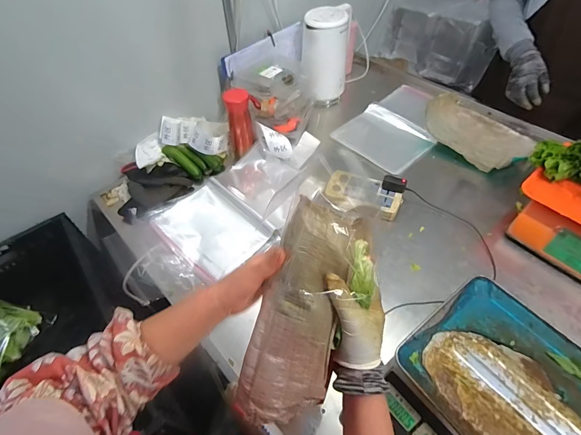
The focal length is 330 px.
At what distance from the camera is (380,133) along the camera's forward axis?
1015mm

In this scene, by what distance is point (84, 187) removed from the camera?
1.134 metres

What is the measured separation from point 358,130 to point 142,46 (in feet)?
2.155

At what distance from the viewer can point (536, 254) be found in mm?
751

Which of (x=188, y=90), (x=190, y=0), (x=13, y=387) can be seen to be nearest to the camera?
(x=13, y=387)

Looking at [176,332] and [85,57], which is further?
[85,57]

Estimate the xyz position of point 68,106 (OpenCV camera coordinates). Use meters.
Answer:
(-0.639, -0.318, 0.922)

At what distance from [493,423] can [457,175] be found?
0.635m

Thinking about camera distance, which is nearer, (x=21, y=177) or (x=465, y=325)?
(x=465, y=325)

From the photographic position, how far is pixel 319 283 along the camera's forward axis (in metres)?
0.375

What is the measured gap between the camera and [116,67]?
0.978m

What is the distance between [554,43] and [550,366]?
0.844 meters

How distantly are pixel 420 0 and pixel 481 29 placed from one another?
0.979 ft

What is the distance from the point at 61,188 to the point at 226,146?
595 mm

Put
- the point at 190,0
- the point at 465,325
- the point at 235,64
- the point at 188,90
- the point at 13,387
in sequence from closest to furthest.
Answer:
the point at 13,387
the point at 465,325
the point at 190,0
the point at 235,64
the point at 188,90

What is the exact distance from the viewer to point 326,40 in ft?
3.178

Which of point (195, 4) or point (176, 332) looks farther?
point (195, 4)

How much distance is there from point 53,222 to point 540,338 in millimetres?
1041

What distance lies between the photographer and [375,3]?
1250 millimetres

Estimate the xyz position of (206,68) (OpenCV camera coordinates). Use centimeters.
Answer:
(-25.8, -45.2, 99.3)

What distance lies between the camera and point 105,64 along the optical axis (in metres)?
0.965

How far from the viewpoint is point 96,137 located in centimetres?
107.1

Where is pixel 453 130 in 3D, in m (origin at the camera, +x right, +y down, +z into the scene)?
(0.468, -0.251, 0.981)
